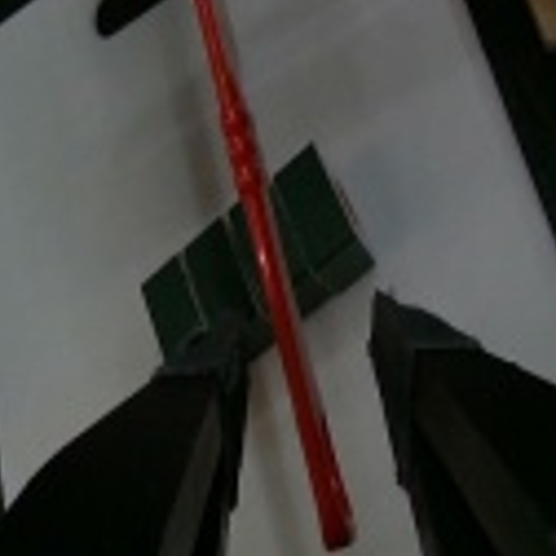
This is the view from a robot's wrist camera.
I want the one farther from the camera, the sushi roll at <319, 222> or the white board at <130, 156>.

white board

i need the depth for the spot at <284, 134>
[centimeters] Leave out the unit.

33.2

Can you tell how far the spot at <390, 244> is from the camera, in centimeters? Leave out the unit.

30.5

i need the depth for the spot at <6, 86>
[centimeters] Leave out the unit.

39.7

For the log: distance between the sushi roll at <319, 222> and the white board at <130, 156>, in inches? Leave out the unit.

5.1

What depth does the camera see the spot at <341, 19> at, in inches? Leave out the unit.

13.1

